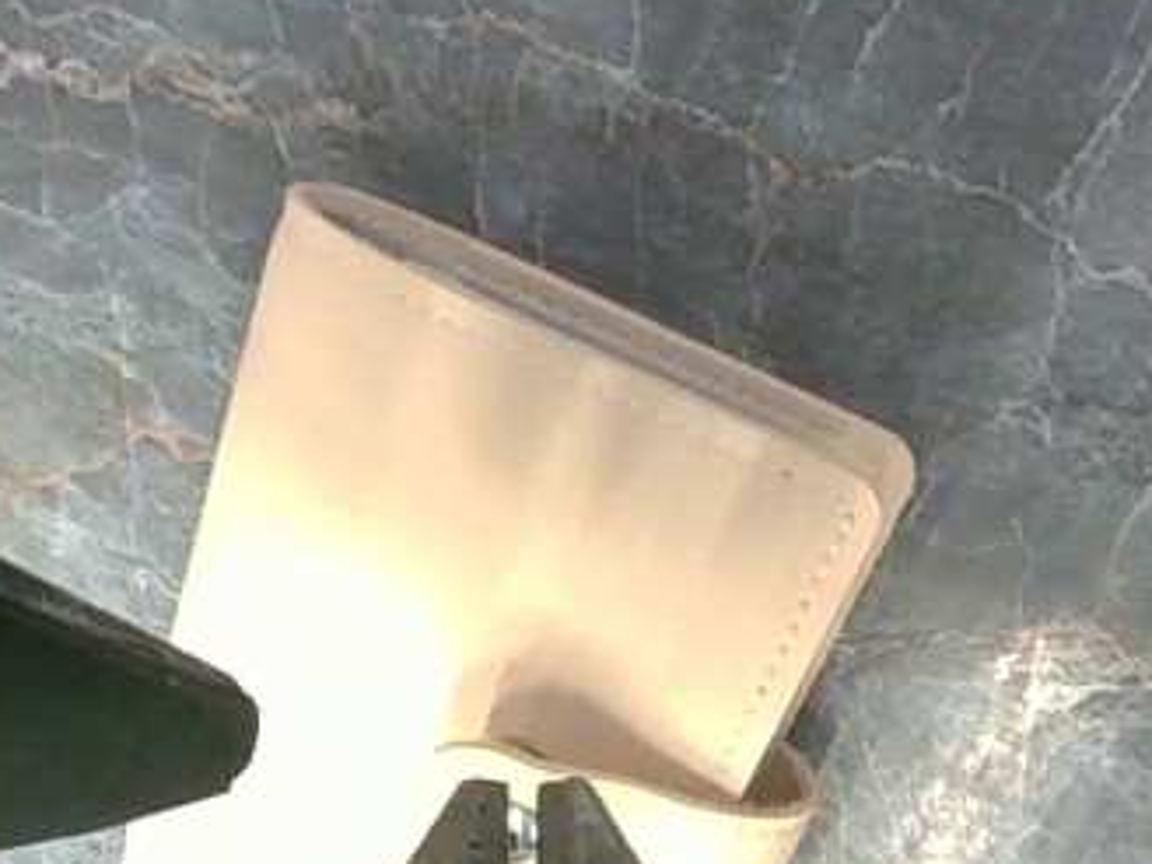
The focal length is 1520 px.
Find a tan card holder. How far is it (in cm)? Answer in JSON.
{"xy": [540, 533], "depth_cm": 16.9}
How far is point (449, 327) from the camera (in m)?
0.16
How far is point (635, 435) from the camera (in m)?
0.16
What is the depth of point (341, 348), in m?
0.17
